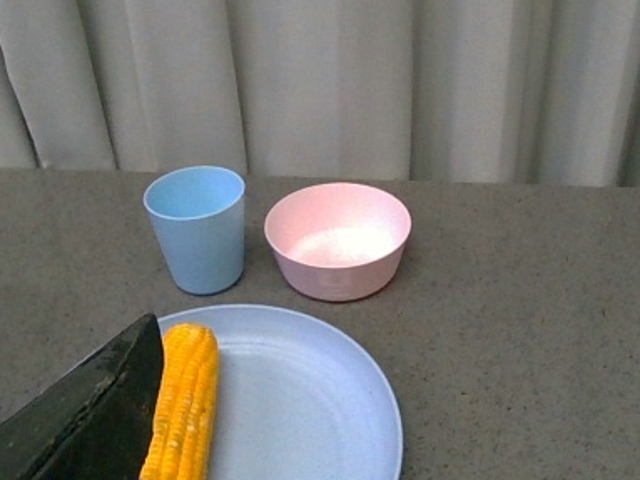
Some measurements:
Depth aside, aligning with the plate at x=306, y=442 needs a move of 4.7 cm to the left and 27.4 cm down.
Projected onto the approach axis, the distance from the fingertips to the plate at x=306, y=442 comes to 19.8 cm.
